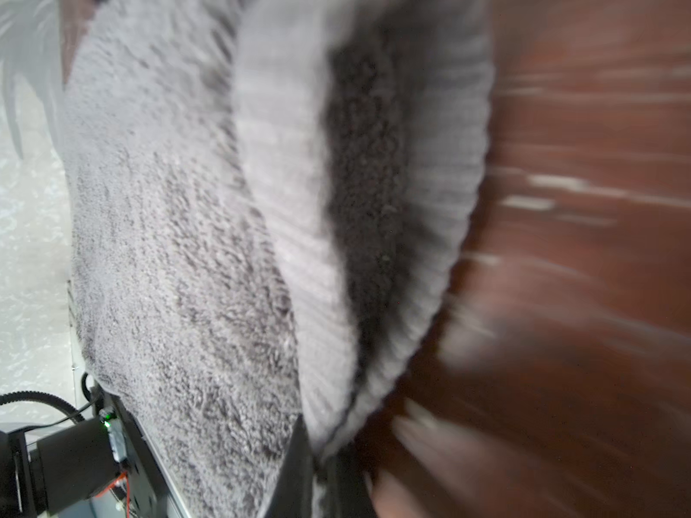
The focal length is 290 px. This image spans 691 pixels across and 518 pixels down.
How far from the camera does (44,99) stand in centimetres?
37.8

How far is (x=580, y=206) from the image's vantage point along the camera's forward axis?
6.3 cm

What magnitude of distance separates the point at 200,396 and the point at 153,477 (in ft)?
0.61

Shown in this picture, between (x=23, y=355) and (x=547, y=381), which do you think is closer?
(x=547, y=381)

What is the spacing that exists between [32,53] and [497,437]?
2.049 feet

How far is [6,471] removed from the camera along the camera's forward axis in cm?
19.8

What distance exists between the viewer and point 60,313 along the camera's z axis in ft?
1.51

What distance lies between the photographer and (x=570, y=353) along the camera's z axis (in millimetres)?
67

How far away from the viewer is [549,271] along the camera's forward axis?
67mm

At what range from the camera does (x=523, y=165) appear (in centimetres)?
6.6

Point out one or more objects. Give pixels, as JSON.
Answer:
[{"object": "grey towel", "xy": [181, 224]}]

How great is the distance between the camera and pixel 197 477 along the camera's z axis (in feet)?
0.45

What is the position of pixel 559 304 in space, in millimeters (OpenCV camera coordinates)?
(45, 9, 67)

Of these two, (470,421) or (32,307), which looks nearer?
(470,421)

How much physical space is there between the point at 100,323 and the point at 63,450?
0.440ft

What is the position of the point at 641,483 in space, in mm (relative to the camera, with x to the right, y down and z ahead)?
(57, 41, 62)

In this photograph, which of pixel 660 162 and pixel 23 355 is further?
pixel 23 355
